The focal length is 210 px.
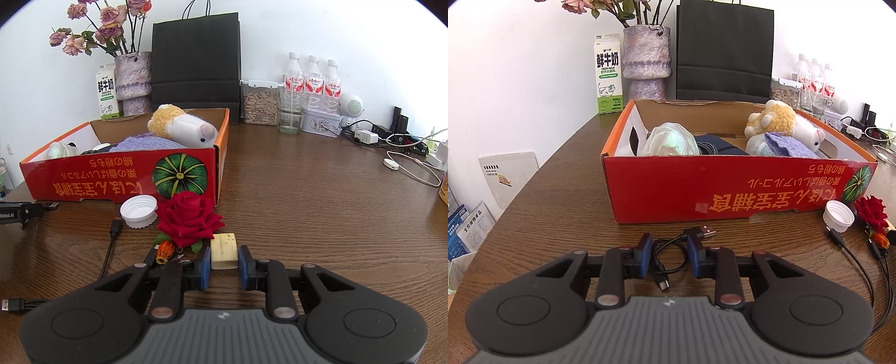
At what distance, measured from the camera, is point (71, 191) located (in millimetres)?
229

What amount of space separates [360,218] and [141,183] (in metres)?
0.260

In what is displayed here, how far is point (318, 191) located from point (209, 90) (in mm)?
412

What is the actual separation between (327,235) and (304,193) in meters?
0.078

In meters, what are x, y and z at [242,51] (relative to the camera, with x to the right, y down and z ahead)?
(0.057, -0.463, 0.519)

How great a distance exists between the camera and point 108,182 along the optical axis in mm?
217

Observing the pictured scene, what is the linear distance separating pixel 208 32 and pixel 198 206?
0.509 meters

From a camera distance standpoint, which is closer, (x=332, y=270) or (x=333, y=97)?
(x=332, y=270)

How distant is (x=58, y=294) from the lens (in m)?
0.128

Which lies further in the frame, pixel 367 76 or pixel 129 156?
pixel 367 76

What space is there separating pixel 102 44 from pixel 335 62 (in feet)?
2.374

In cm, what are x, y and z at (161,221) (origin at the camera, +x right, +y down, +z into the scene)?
(-5.4, 1.6, 17.4)

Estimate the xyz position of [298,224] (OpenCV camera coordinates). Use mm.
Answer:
(78, 23, 210)

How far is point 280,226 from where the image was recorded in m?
0.207

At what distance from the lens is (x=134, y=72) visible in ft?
1.593

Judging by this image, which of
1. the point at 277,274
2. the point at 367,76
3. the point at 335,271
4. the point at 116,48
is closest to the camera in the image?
the point at 277,274

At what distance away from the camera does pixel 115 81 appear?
0.533 m

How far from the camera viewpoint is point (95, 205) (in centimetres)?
23.6

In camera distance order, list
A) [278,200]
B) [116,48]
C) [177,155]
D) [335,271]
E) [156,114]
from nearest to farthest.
[335,271]
[177,155]
[278,200]
[156,114]
[116,48]

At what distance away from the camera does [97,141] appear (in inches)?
16.24

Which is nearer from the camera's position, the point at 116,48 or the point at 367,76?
the point at 116,48

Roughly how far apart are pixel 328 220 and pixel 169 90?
1.740ft

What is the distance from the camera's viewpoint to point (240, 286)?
0.152 metres
